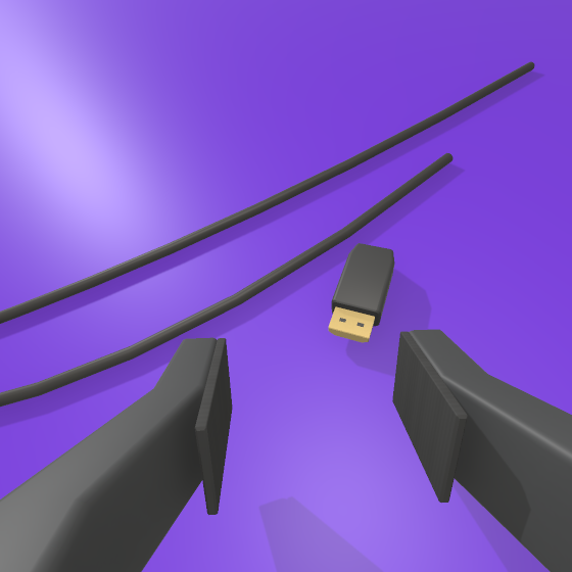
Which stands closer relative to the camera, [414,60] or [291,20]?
[414,60]

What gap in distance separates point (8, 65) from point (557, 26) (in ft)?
1.436

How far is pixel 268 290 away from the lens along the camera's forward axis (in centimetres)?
14.6

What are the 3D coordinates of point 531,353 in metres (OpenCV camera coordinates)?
(0.080, 0.022, 0.118)

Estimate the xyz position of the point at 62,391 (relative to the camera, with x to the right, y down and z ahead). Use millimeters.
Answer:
(-80, 38, 131)

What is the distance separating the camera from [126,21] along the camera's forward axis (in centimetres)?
35.6

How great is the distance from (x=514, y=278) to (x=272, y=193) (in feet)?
0.363

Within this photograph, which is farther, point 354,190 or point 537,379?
point 354,190

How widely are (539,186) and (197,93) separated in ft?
0.703

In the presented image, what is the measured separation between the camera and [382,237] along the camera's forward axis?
0.508ft

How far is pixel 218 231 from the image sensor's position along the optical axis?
0.166m

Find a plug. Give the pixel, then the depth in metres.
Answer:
(362, 292), 0.127 metres

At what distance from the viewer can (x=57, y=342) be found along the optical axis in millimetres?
144

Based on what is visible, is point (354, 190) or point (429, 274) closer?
point (429, 274)

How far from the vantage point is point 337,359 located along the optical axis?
0.125 meters

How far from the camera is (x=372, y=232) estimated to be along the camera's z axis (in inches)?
6.19

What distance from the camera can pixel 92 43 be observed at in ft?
1.091

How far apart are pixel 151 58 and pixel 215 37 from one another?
0.056 m
